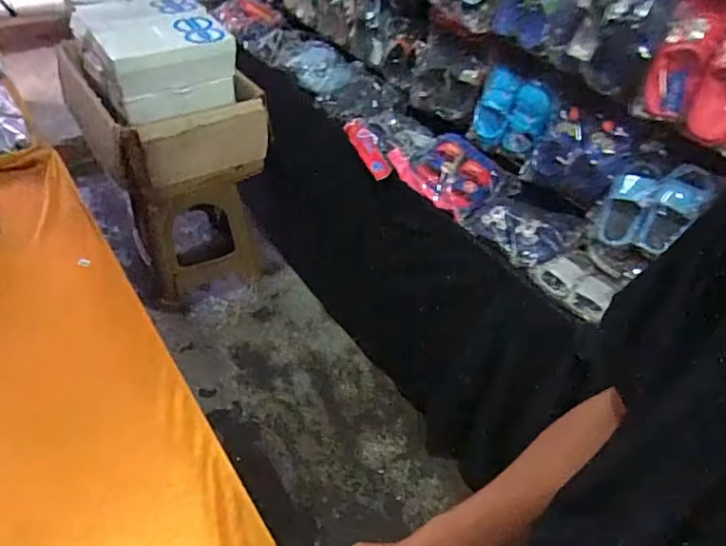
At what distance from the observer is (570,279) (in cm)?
104.8

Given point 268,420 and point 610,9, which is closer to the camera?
point 610,9

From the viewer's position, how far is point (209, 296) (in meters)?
1.802

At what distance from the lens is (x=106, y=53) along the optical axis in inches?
49.49

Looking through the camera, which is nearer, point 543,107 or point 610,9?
point 610,9

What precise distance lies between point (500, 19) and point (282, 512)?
3.899 ft

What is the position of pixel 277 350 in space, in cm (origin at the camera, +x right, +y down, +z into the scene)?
(-27.0, 24.4, 171.4)

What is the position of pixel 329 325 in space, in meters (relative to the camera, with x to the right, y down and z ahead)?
(-0.110, 0.173, 1.790)

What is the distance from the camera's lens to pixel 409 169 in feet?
4.006

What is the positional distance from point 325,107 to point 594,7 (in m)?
0.717

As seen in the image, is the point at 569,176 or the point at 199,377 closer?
the point at 569,176

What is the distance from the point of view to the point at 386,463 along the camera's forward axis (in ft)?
4.852

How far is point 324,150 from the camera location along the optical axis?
1.441m

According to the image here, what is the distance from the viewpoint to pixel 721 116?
31.72 inches

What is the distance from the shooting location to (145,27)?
51.17 inches

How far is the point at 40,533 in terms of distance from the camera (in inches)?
27.05

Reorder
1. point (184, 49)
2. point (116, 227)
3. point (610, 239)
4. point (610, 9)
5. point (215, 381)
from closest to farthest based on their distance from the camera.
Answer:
point (610, 9), point (610, 239), point (184, 49), point (215, 381), point (116, 227)

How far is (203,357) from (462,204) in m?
0.949

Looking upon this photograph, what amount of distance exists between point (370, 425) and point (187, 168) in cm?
86.1

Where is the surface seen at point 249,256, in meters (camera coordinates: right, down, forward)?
(-0.404, -0.059, 1.948)

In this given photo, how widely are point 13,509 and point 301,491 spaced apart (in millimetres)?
771

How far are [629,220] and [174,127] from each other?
3.282 feet

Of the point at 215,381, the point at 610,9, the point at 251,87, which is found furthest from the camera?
the point at 215,381
